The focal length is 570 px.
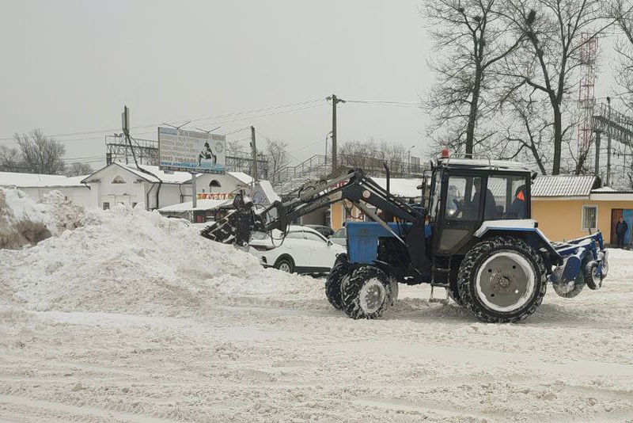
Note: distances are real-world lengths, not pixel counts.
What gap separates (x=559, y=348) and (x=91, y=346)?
5536 mm

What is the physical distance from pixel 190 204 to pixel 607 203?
28997 mm

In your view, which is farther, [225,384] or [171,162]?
[171,162]

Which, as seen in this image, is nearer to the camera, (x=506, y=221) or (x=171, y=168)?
(x=506, y=221)

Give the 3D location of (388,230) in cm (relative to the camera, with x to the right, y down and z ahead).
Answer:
(112, 29, 895)

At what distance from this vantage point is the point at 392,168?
5531cm

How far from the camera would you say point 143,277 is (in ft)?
32.1

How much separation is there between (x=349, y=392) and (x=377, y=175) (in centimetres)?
3595

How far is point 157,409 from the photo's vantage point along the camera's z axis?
15.7 ft

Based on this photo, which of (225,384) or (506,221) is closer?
(225,384)

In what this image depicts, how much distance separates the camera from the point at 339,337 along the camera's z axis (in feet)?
24.2

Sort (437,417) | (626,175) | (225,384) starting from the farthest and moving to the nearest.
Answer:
(626,175), (225,384), (437,417)

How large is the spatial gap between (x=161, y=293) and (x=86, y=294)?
116 centimetres

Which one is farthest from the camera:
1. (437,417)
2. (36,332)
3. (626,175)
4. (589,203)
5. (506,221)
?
(626,175)

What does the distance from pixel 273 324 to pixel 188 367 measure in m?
2.45

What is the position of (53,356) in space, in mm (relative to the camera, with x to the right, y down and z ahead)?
(-2958, 1624, 6418)

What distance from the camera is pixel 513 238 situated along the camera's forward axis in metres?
8.66

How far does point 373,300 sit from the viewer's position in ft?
28.4

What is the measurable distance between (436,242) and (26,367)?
573 cm

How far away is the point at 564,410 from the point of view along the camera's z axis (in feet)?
15.5

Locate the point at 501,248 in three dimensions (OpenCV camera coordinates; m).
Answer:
(2.72, 0.54, 8.40)

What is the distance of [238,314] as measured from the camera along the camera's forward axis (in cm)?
903

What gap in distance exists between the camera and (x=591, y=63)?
1175 inches
